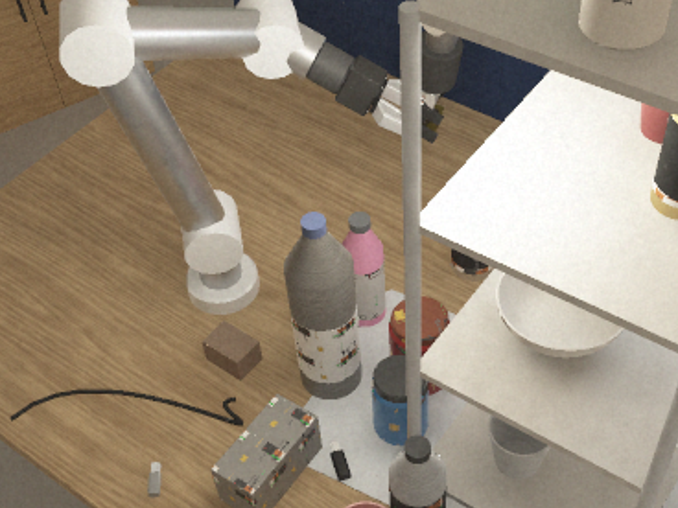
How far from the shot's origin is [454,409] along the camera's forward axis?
1350 mm

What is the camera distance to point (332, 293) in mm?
1211

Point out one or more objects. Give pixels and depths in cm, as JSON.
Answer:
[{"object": "bottle", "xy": [367, 269], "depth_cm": 136.7}]

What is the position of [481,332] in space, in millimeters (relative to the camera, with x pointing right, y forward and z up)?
(164, 1131, -90)

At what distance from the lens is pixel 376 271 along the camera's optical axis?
137.9 cm

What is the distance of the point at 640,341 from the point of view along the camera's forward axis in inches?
43.62

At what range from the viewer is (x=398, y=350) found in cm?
130.2

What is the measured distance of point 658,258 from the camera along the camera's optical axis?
0.882 metres

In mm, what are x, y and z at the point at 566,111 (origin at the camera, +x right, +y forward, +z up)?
(235, 1027, 147)

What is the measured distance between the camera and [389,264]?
154.4cm

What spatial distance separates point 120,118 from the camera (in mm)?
1238
